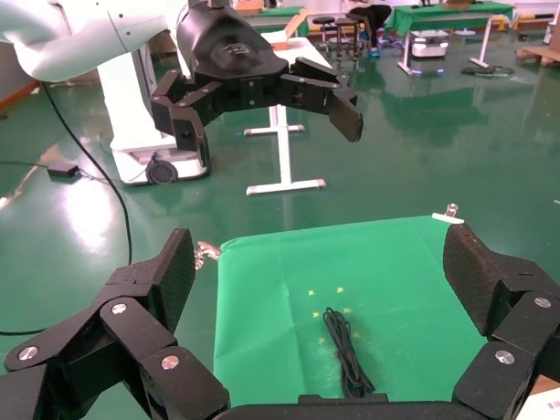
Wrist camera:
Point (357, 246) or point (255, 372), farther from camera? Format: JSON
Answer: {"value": "point (357, 246)"}
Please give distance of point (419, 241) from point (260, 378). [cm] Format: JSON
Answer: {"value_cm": 50.6}
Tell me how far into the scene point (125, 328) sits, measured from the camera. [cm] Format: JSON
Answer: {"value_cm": 9.4}
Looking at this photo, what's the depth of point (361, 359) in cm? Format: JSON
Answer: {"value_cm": 67.1}
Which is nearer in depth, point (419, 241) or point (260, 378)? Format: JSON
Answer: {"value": "point (260, 378)"}
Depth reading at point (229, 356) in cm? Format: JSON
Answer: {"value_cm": 69.2}
